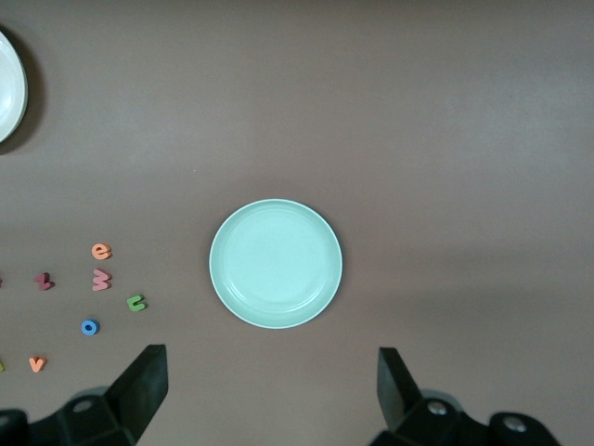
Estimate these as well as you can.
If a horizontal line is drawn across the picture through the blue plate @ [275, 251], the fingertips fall below it.
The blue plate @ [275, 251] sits 0.390 m from the gripper's fingertips.
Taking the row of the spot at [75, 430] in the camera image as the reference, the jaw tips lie above it.
